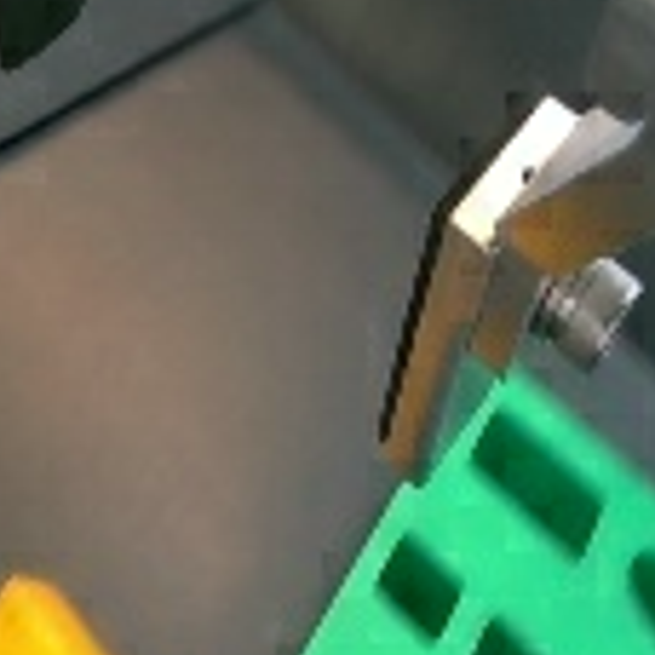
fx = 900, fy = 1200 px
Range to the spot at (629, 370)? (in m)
0.528 m
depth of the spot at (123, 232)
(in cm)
45.2 cm
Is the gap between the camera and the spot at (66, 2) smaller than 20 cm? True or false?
true
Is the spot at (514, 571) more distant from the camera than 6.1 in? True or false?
true
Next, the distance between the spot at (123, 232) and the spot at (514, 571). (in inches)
8.8 in
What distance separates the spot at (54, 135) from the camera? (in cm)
47.2 cm
